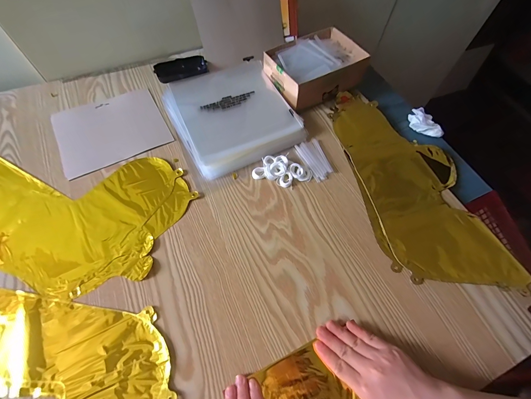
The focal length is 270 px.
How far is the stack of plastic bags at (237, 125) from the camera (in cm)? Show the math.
Edge pixels: (179, 137), (280, 94)
Actual size ≈ 21.5 cm
Size in pixels = sqrt((280 - 179)^2 + (137 - 94)^2) = 110 px
Depth = focal length * actual size / size in pixels = 270 * 21.5 / 110 = 52.8 cm
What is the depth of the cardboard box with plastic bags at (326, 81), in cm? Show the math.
Edge pixels: (274, 85), (361, 48)
Actual size ≈ 19.5 cm
Size in pixels = sqrt((361 - 274)^2 + (85 - 48)^2) = 95 px
Depth = focal length * actual size / size in pixels = 270 * 19.5 / 95 = 55.4 cm
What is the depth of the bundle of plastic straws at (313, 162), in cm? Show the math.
Edge pixels: (304, 142), (324, 180)
Actual size ≈ 7.9 cm
Size in pixels = sqrt((324 - 304)^2 + (180 - 142)^2) = 43 px
Depth = focal length * actual size / size in pixels = 270 * 7.9 / 43 = 49.6 cm
